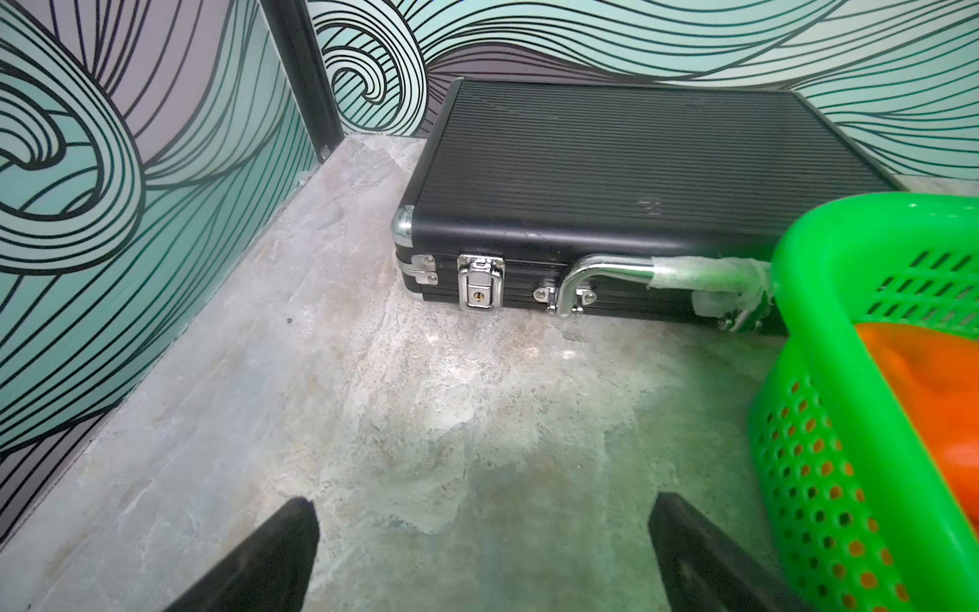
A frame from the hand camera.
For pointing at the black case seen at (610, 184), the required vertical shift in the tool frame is up.
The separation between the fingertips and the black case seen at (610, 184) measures 17.7 cm.
